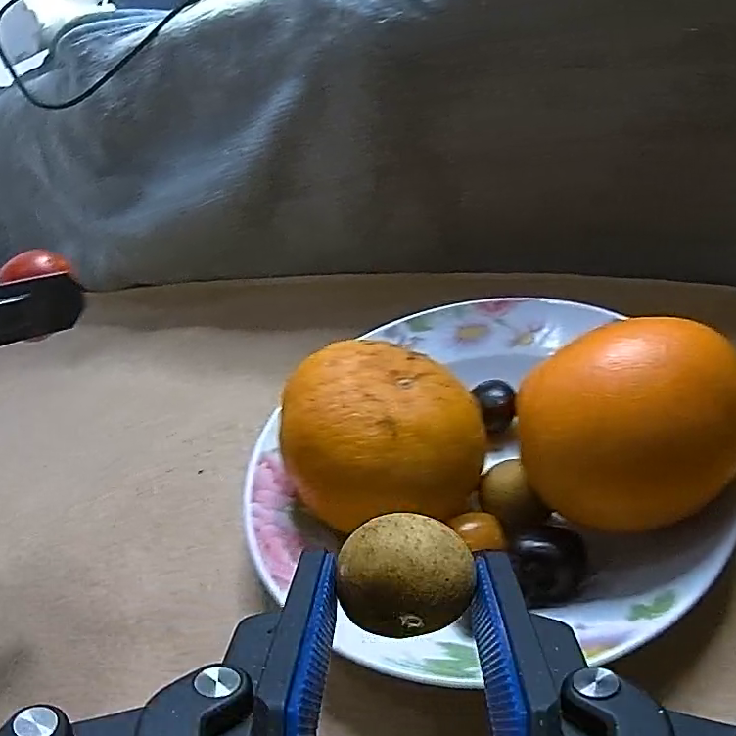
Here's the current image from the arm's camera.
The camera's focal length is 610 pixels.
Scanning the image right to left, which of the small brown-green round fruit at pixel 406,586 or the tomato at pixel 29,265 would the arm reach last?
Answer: The tomato.
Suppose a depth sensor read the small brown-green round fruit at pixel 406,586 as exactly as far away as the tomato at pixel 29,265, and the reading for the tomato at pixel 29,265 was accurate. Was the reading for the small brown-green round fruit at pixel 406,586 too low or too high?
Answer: Too high.
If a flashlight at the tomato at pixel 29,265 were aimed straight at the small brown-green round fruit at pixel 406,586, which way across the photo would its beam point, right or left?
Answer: Right.
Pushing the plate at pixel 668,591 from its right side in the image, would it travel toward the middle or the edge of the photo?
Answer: The middle.
